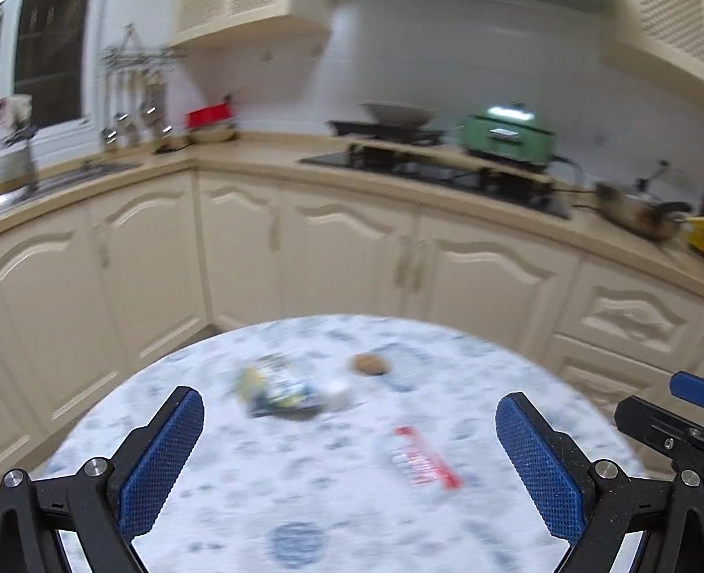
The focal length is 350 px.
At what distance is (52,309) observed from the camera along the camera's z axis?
0.755 metres

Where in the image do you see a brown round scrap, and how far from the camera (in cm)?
(370, 365), 36.8 cm

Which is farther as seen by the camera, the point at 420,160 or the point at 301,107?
the point at 301,107

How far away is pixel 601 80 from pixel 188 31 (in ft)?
5.818

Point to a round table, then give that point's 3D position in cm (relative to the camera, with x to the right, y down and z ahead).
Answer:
(325, 536), at (-1.8, 17.1, 20.0)

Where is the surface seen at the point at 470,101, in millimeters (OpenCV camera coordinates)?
(453, -706, 1175)

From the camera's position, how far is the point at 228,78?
1574 millimetres

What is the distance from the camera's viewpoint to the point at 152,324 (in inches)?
45.14

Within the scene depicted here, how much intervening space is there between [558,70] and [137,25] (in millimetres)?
1829

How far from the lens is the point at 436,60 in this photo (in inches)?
45.56

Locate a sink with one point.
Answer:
(21, 197)

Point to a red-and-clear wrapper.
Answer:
(423, 459)

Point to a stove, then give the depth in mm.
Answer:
[437, 168], 998 mm

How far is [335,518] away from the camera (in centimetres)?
21.4

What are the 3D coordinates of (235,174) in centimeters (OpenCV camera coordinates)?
(-38.3, -36.8, 108.5)

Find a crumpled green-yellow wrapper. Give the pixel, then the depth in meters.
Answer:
[277, 391], 0.316 meters

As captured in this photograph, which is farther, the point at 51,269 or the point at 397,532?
the point at 51,269

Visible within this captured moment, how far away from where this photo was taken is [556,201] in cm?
88.9

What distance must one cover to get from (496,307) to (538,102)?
821 mm

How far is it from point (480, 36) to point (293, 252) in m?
1.078

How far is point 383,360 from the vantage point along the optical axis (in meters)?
0.377

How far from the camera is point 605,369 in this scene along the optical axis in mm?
785

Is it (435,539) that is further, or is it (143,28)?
(143,28)
